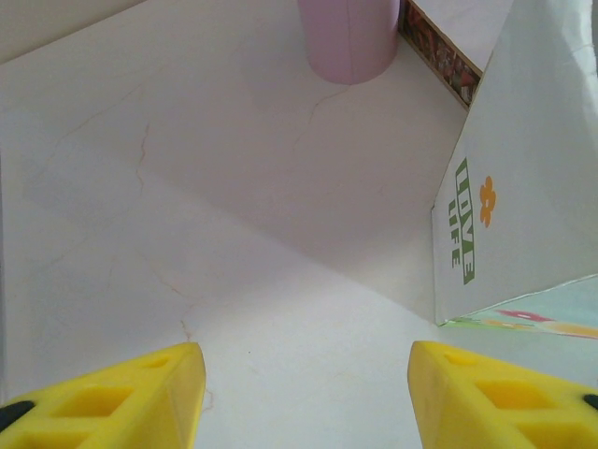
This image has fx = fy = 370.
The image puts the pink cup at (349, 33) at a depth of 0.354 m.
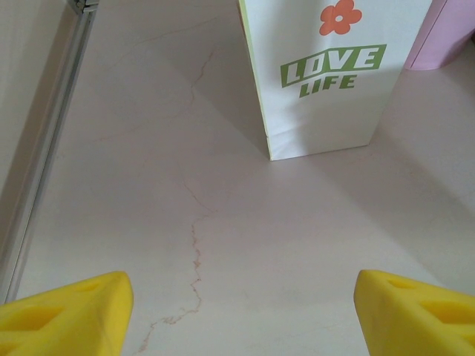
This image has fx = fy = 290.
The image puts the white paper bag at (329, 57) at a depth of 0.208 m.
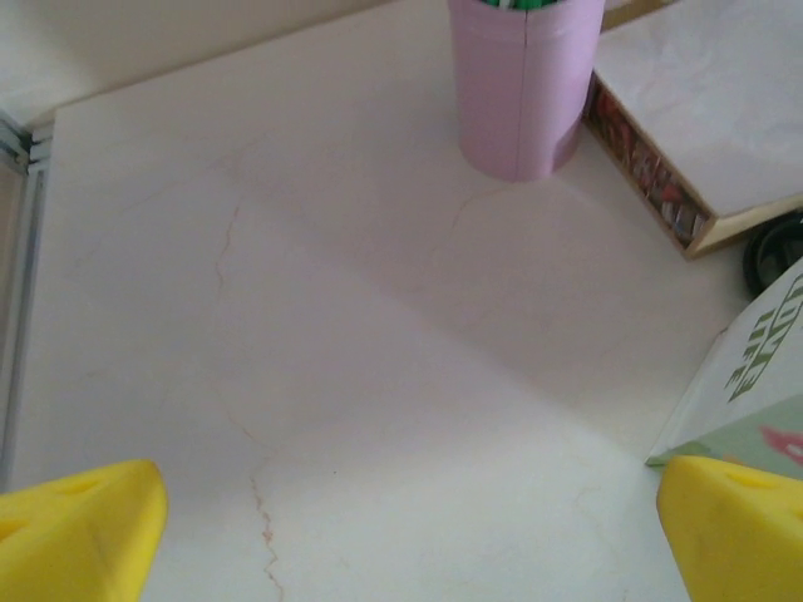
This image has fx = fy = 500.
The image puts the box at (695, 103) at a depth of 0.384 m.
